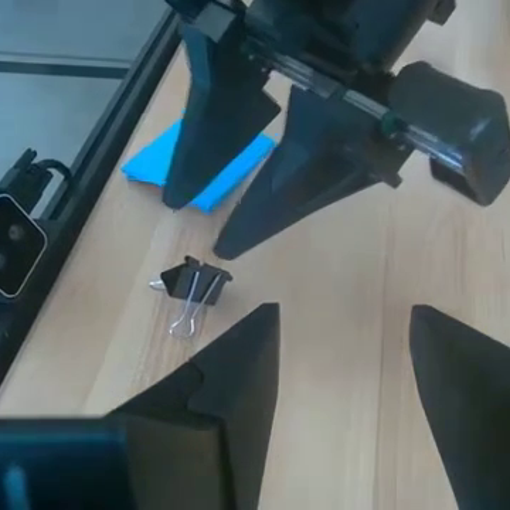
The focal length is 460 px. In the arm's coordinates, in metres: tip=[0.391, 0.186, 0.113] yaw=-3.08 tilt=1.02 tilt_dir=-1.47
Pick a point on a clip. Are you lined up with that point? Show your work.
Clip: at (193, 289)
Spot straight below the gripper: (348, 458)
Error right in the picture ≈ -0.074 m
Error up in the picture ≈ 0.075 m
Picture right, in the arm's axes = (cos(yaw), sin(yaw)) = (cos(-3.08), sin(-3.08)) = (-0.998, -0.062)
Picture up, in the arm's axes = (-sin(yaw), cos(yaw)) = (0.062, -0.998)
Move = error right * picture right + error up * picture up = -0.074 * (-0.998, -0.062) + 0.075 * (0.062, -0.998) = (0.079, -0.070) m
New position = tip + move = (0.391, 0.186) + (0.079, -0.070) = (0.470, 0.116) m
Distance to move = sqrt(0.079^2 + (-0.070)^2) = 0.106 m
Lined up (within 0.02 m)? 0.106 >= 0.02, so no
